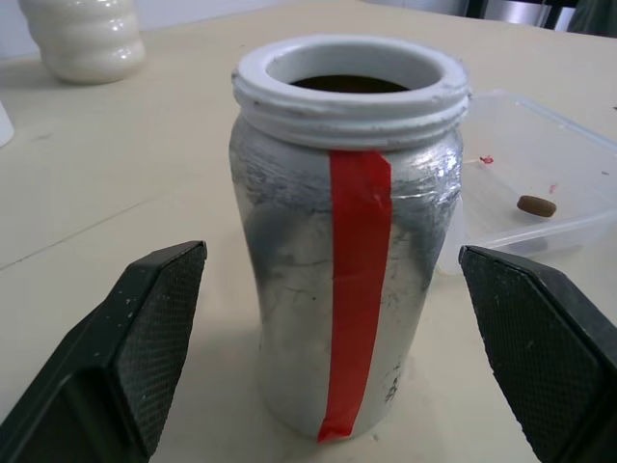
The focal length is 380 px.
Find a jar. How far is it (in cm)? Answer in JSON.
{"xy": [345, 147], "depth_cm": 6.2}
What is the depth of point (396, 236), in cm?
7.0
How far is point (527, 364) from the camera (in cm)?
7.1
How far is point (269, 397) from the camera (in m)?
0.122
